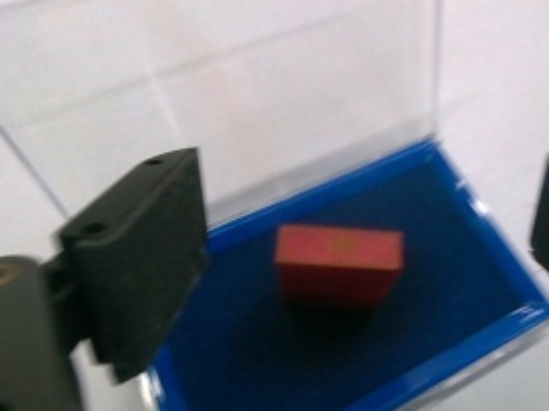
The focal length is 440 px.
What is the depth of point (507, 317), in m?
0.15
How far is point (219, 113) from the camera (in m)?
0.20
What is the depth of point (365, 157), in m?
0.20
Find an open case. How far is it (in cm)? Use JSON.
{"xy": [475, 277], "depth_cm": 15.7}
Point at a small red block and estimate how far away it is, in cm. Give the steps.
Position in the image: (339, 265)
Opposite edges: (276, 262), (400, 271)
Size in the image = sqrt((400 - 276)^2 + (271 - 262)^2) = 124 px
Real size ≈ 3.4 cm
Depth = focal length * real size / size in the image = 440 * 3.4 / 124 = 12.1 cm
